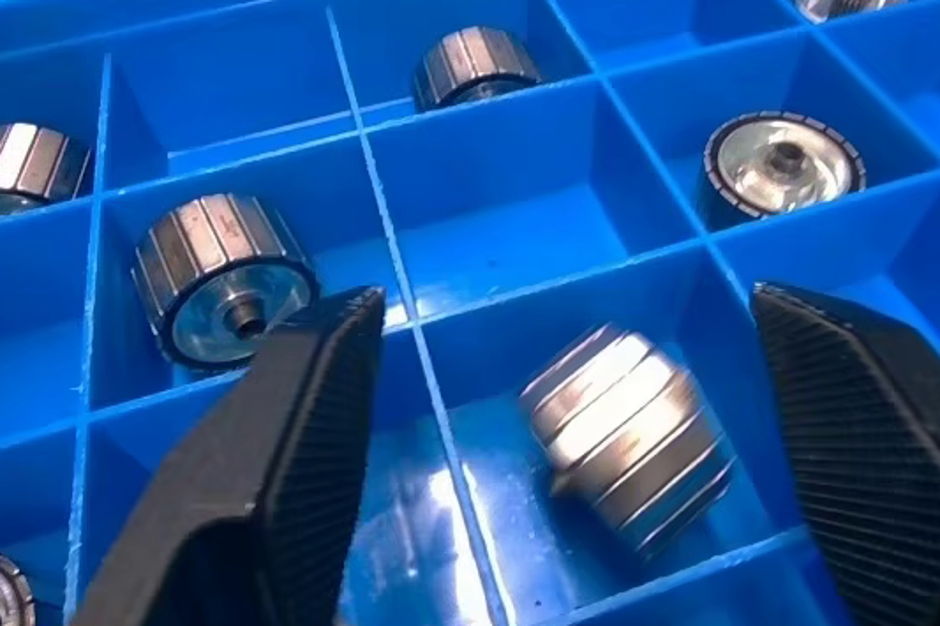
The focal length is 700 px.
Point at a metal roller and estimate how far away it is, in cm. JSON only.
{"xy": [630, 441], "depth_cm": 11.3}
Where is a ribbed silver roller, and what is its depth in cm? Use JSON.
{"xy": [219, 272], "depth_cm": 13.0}
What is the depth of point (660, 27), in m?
0.203
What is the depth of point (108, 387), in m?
0.121
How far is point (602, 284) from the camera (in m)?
0.129
